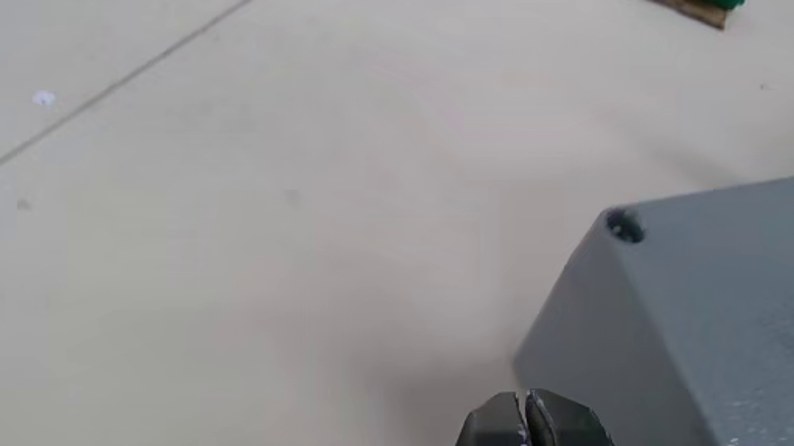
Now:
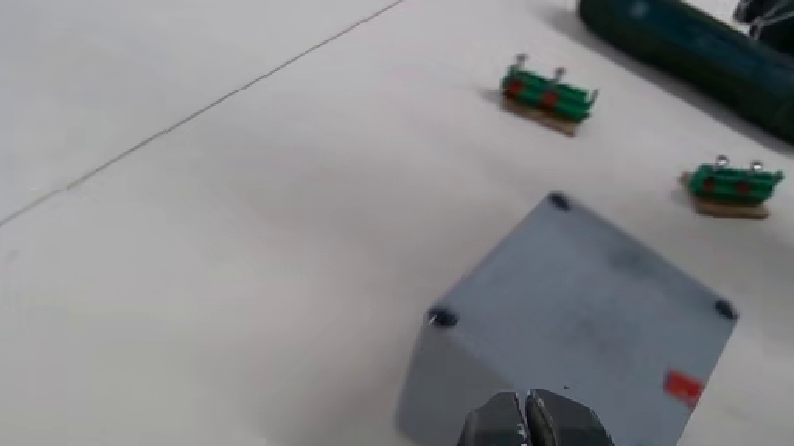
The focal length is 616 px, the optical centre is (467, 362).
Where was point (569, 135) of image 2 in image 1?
[717, 28]
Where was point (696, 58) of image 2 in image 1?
out of view
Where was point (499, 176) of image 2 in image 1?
[637, 86]
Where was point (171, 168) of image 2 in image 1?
[214, 80]
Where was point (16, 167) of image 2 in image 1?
[4, 80]
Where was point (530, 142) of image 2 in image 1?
[669, 38]
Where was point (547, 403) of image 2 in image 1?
on the gripper
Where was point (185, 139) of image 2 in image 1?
[229, 37]
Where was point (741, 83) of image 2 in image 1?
out of view
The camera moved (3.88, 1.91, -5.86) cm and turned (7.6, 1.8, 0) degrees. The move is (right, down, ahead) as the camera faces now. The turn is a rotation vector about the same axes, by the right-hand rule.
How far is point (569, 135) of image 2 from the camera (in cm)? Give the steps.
Match in image 1: (717, 28)
Lens distortion: small
With the camera's turn undone = (717, 28) rotated by (-7.6, -1.8, 0) degrees = (681, 130)
Parallax in x = 681 - 569 = 112 px
Pixels from centre = 681 - 467 = 214 px
Depth = (focal length × move right - pixels from centre × move ahead) / parallax = (616 × 3.88 - 214 × (-5.86)) / 112 = (2390.08 - (-1254.04)) / 112 = 3644.12 / 112 = 32.5 cm
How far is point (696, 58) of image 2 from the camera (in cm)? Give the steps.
Match in image 1: out of view, so can't triangulate
Estimated depth ≈ 37.0 cm
